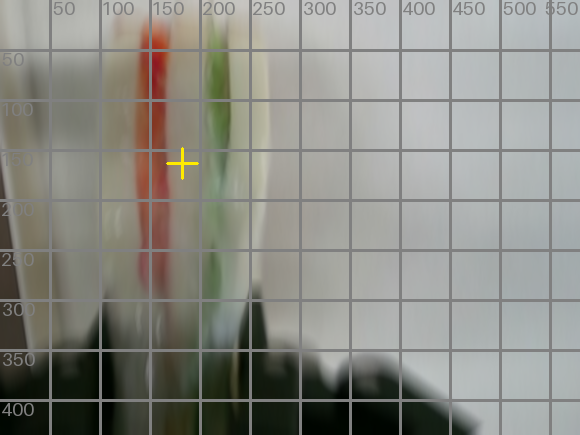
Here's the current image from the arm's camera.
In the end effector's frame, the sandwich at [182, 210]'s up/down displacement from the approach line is 4.2 centimetres up.
